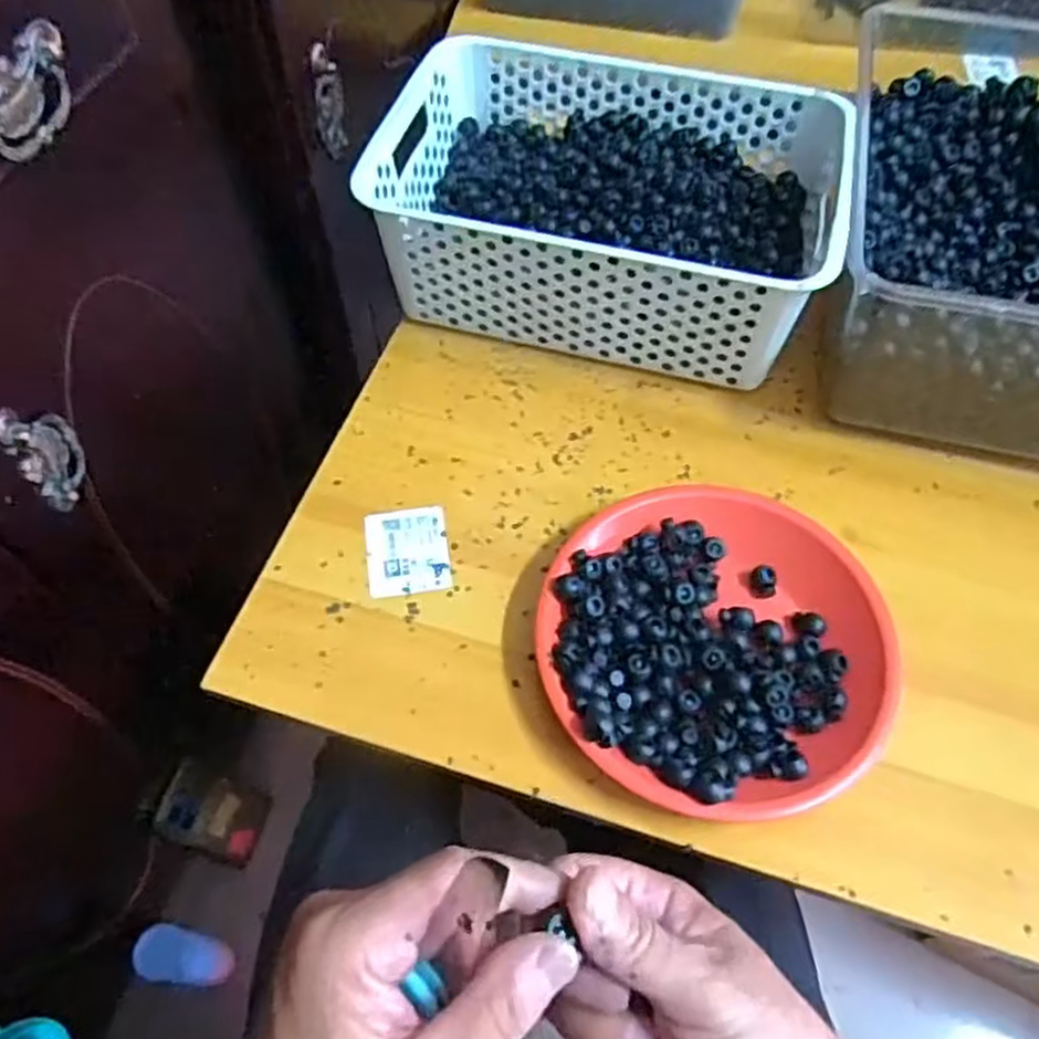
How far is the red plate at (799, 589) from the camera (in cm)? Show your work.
Endpoints: (534, 656), (901, 658)
Real size ≈ 20.7 cm
Size in pixels = √((901 − 534)² + (658 − 656)²) = 367 px
Focal length ≈ 830 px
Distance = focal length × real size ÷ size in pixels = 830 × 20.7 ÷ 367 = 46.8 cm
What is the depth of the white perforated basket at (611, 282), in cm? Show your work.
Endpoints: (350, 174), (847, 248)
Real size ≈ 36.3 cm
Size in pixels = √((847 − 350)² + (248 − 174)²) = 502 px
Distance = focal length × real size ÷ size in pixels = 830 × 36.3 ÷ 502 = 60.0 cm
